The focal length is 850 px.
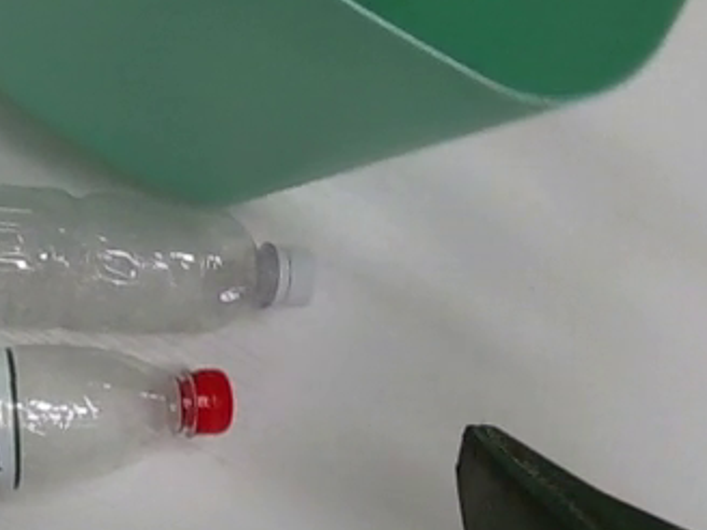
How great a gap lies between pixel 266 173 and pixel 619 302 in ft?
1.006

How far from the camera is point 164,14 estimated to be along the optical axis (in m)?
0.229

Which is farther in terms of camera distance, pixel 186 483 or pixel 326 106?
pixel 186 483

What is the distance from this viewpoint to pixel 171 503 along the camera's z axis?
1.366 ft

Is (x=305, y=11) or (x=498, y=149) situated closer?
(x=305, y=11)

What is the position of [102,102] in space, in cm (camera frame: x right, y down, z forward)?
(-9.7, -6.3, 32.6)

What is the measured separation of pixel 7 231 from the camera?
352 millimetres

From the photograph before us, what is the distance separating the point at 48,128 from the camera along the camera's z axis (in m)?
0.405

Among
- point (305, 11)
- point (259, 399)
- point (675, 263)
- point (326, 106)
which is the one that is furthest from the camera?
point (675, 263)

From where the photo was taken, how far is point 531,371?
0.524 m

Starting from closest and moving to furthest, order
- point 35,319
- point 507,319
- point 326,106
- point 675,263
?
point 326,106, point 35,319, point 507,319, point 675,263

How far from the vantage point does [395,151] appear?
0.915ft

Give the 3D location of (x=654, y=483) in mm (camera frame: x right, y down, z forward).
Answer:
(193, 142, 560)

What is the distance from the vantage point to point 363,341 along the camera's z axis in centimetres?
47.4

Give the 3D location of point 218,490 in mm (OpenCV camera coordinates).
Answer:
(-70, 117, 429)

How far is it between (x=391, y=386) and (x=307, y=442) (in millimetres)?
60

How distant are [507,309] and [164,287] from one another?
222 millimetres

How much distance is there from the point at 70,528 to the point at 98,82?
0.218m

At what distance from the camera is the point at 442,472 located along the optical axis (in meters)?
0.490

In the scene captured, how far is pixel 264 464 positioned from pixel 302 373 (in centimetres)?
5.3

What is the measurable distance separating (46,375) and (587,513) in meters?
0.294

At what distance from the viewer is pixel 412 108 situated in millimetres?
231

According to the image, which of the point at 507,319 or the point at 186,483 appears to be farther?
the point at 507,319
